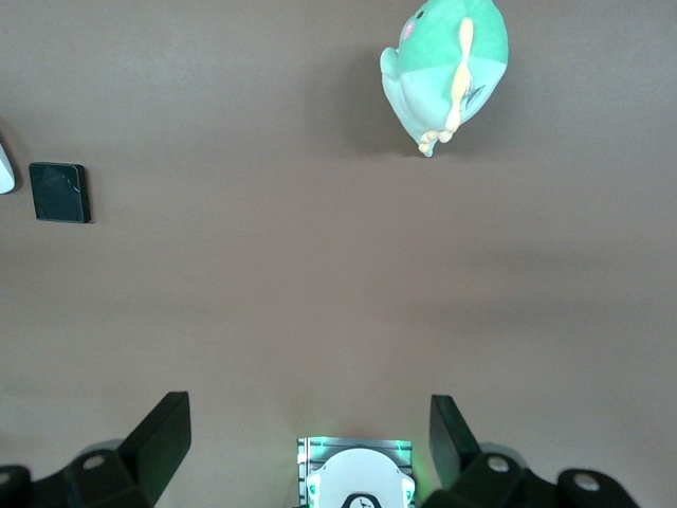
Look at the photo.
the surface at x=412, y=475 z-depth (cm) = 71.4
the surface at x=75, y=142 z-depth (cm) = 57.6
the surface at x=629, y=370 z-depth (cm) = 63.5
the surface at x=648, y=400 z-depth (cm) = 64.8
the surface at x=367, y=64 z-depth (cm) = 53.1
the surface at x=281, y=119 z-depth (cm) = 55.5
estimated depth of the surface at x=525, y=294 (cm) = 60.9
